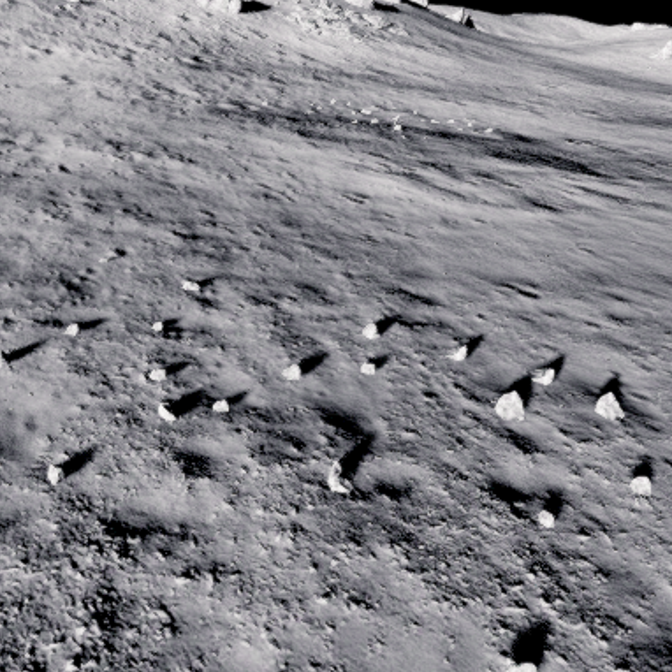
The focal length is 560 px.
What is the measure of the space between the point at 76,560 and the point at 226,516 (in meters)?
1.42

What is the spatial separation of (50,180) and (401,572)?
580 inches

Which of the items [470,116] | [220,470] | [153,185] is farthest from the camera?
[470,116]

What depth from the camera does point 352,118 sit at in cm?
2825

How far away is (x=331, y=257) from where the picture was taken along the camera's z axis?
12.3 meters

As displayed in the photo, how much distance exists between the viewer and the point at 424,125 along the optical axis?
28.0 m

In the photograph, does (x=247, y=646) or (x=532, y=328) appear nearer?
(x=247, y=646)

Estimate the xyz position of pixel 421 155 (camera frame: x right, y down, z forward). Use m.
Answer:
(3.39, -7.11, 21.96)

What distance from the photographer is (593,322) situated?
10.4m

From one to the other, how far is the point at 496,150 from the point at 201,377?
2000 cm

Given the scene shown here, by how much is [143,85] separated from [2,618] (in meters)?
31.4

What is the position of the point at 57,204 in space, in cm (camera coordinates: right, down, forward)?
(-679, -321, 1398)

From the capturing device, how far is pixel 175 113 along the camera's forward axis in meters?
25.6

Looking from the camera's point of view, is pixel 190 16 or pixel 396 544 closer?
pixel 396 544

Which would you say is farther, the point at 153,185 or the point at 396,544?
the point at 153,185

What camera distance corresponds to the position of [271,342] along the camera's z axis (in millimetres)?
9099

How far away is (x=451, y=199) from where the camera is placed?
16906mm

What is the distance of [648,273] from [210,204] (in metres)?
10.9

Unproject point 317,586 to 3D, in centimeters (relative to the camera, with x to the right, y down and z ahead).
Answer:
(-16, 234, 530)

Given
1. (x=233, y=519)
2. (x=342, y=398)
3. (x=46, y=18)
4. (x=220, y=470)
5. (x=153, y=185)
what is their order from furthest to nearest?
(x=46, y=18) > (x=153, y=185) > (x=342, y=398) > (x=220, y=470) > (x=233, y=519)

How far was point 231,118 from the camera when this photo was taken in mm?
25572

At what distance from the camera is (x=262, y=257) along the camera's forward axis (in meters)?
12.1

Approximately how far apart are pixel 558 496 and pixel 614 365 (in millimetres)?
3588
